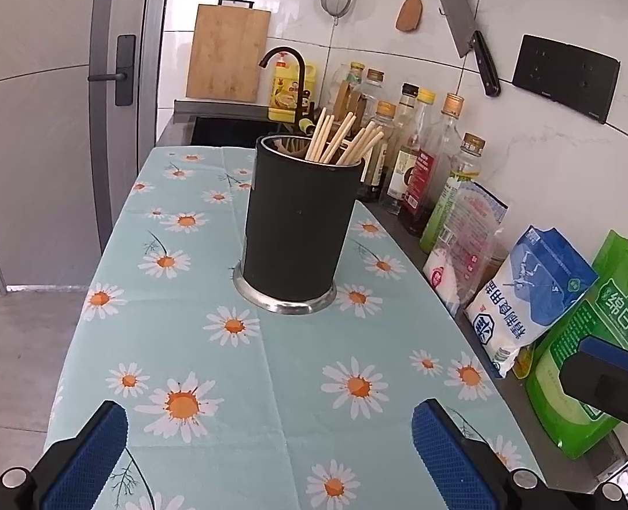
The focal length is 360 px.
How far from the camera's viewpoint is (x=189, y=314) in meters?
0.340

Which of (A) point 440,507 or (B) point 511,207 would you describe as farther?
(B) point 511,207

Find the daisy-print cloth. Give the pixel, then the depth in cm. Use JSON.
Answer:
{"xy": [270, 380], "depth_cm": 29.4}

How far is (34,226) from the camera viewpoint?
48.64 inches

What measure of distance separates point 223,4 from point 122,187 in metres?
0.823

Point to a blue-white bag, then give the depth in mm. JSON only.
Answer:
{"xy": [525, 299], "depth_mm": 357}

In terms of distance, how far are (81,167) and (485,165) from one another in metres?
1.385

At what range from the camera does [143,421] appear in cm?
22.8

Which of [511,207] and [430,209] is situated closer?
[511,207]

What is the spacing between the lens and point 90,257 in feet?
4.637

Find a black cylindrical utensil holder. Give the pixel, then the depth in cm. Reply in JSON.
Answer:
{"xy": [298, 224], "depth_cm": 33.0}

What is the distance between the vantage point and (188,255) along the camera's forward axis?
16.77 inches

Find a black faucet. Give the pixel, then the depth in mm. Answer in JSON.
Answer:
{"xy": [301, 77], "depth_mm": 1083}

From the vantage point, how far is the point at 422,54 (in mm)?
659

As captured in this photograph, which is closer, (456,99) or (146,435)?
(146,435)

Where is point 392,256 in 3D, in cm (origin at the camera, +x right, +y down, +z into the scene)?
(11.8, 0.0, 53.0)

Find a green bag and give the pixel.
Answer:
(618,339)

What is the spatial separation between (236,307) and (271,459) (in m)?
0.173

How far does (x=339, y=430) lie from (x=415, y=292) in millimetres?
245

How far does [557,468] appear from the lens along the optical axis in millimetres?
259

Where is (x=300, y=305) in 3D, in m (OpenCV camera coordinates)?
(-0.014, 0.054, 0.379)

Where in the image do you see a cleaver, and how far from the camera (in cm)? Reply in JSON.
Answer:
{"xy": [467, 28], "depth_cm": 49.6}

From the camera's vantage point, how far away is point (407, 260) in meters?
0.525
